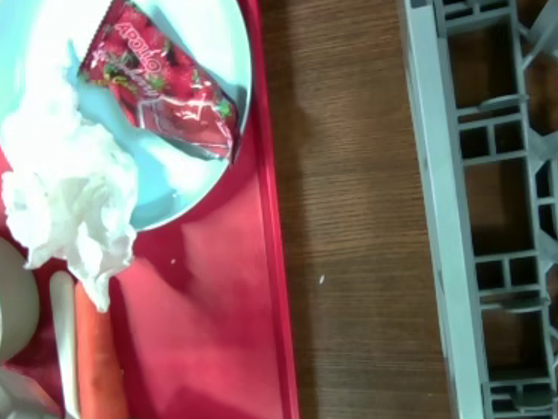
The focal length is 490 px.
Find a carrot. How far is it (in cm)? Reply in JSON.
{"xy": [104, 410], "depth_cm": 32.7}
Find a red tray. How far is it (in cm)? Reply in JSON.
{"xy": [201, 318], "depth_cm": 32.7}
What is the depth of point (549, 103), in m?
0.251
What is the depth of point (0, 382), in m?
0.217
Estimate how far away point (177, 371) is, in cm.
33.8
